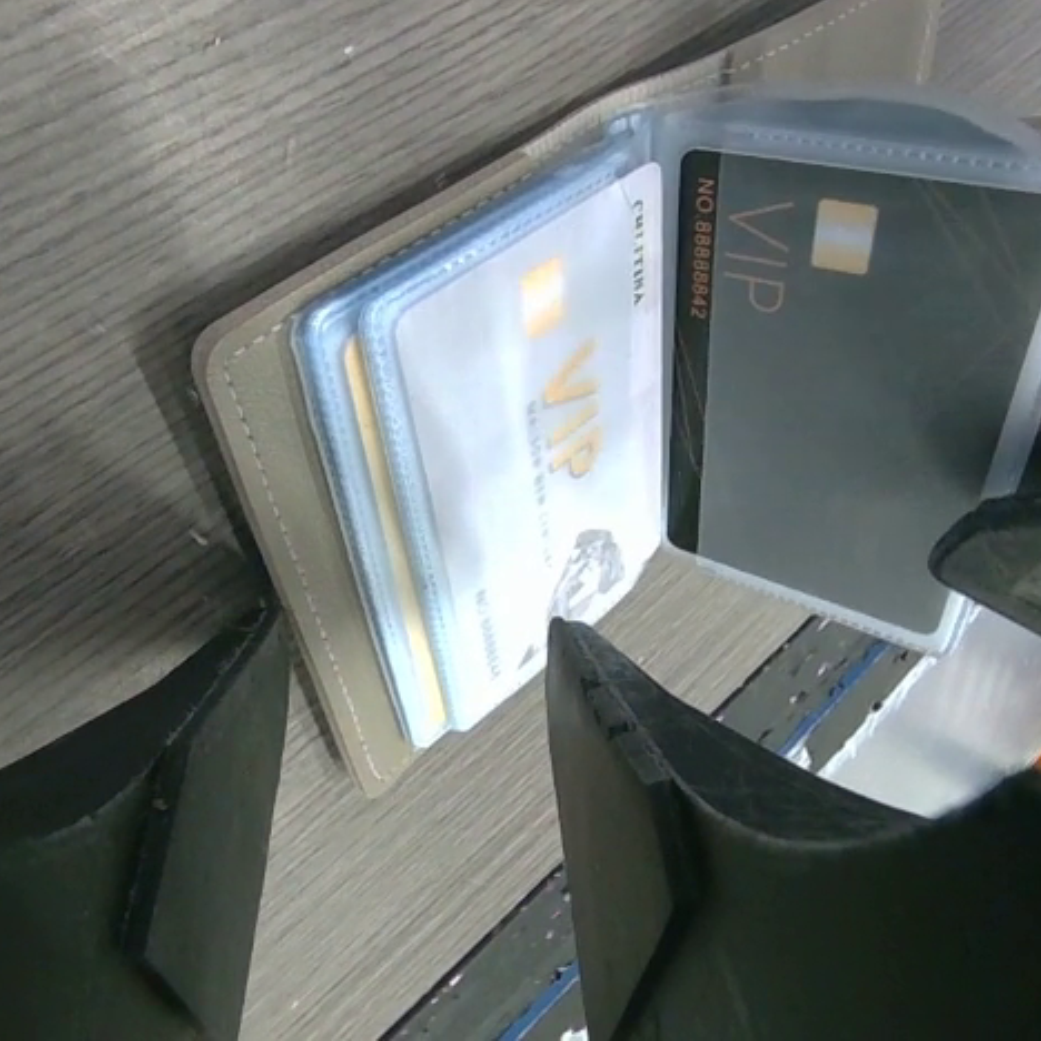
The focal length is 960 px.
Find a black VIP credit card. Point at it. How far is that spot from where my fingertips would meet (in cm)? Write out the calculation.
Where the fingertips would meet: pixel (408, 628), depth ≈ 14.9 cm
Black VIP credit card: pixel (864, 279), depth ≈ 14.3 cm
Ahead = object depth − fingertip depth = 14.3 − 14.9 = -0.6 cm
Right of the fingertips ≈ 6.8 cm
Down from the fingertips ≈ -5.3 cm
Straight-line distance = √(ahead² + right² + down²) = √((-0.6)² + 6.8² + (-5.3)²) = 8.6 cm
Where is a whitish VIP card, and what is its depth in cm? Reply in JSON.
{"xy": [530, 363], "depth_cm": 14.7}
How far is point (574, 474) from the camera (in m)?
0.17
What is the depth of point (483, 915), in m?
0.26
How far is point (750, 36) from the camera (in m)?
0.17
